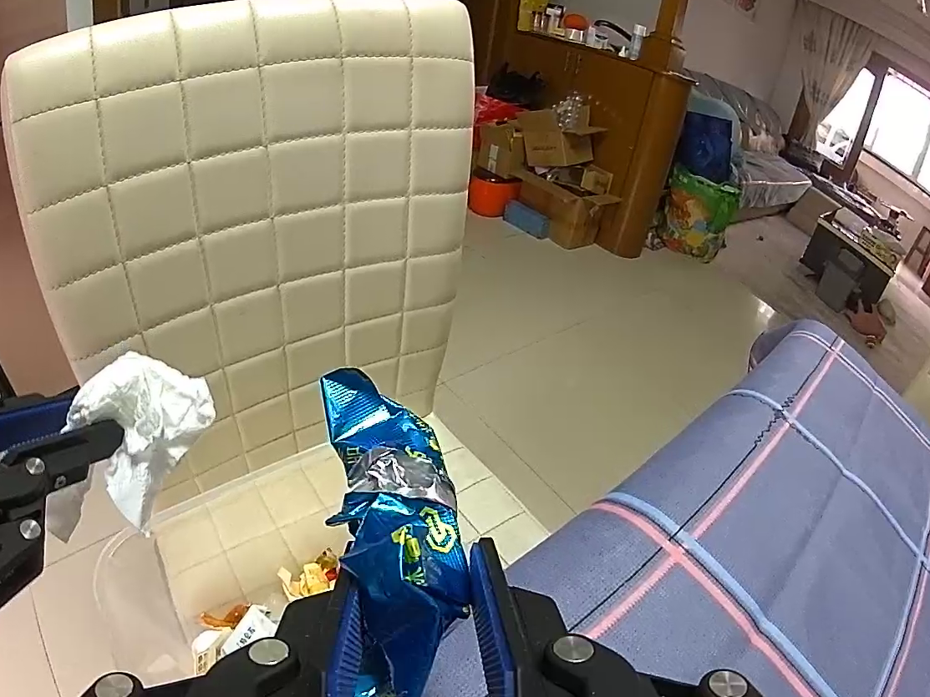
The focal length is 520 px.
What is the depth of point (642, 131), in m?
1.67
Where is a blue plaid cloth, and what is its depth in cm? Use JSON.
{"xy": [837, 526], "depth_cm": 23.0}
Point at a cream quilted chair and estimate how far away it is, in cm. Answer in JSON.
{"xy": [252, 192], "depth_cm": 35.4}
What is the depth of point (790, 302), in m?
2.09
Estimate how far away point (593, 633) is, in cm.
18.6
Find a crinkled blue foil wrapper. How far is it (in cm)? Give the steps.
Position in the image: (394, 492)
Edges: (349, 545), (457, 528)
Size in pixels = sqrt((457 - 349)^2 + (545 - 528)^2) = 109 px
Real size ≈ 2.5 cm
Distance from the camera = focal length * real size / size in pixels = 520 * 2.5 / 109 = 11.9 cm
